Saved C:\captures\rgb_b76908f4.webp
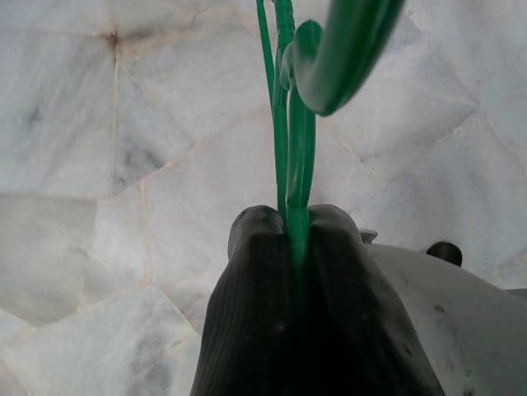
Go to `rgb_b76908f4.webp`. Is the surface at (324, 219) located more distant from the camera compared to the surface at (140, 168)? No
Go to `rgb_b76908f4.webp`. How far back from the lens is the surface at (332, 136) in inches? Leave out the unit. 25.4
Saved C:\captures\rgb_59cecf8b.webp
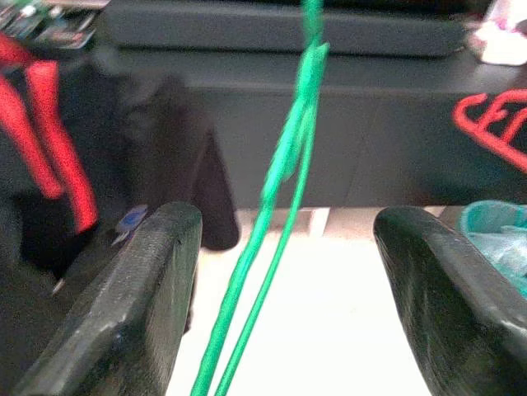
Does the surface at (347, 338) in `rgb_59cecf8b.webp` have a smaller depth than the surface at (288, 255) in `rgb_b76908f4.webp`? No
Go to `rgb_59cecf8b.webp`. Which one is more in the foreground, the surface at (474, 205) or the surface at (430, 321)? surface at (430, 321)
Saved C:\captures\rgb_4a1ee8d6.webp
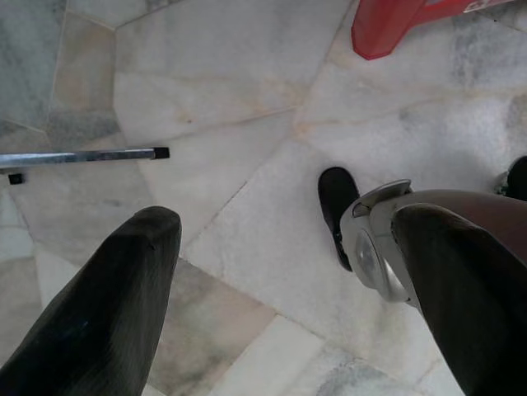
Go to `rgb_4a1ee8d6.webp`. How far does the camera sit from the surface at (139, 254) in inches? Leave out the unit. 2.7
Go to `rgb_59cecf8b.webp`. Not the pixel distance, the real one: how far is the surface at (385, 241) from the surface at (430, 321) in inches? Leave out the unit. 1.1
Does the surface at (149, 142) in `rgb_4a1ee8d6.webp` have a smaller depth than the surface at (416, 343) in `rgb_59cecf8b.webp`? No
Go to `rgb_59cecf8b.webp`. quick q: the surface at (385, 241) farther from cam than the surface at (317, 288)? No
